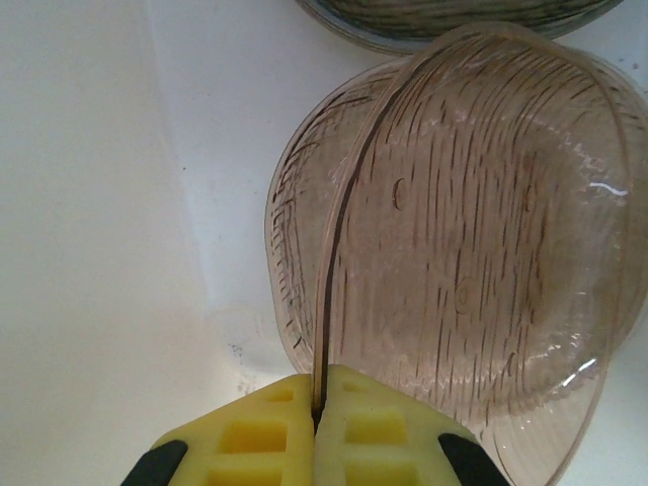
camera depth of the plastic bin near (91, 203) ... 170 mm
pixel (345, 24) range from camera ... 131 mm
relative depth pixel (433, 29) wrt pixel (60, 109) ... -24 mm
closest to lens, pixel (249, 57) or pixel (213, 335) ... Pixel (249, 57)
